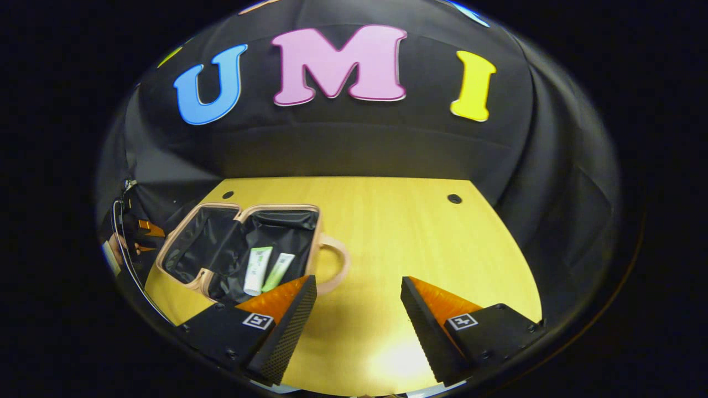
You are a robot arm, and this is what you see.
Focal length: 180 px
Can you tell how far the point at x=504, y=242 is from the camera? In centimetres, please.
Approx. 37.4 cm
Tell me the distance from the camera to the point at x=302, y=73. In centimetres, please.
Approx. 32.6 cm
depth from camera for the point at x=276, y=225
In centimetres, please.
Approx. 45.3 cm
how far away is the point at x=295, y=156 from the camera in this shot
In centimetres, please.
Approx. 55.6 cm
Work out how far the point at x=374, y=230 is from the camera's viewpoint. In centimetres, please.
Approx. 45.1 cm
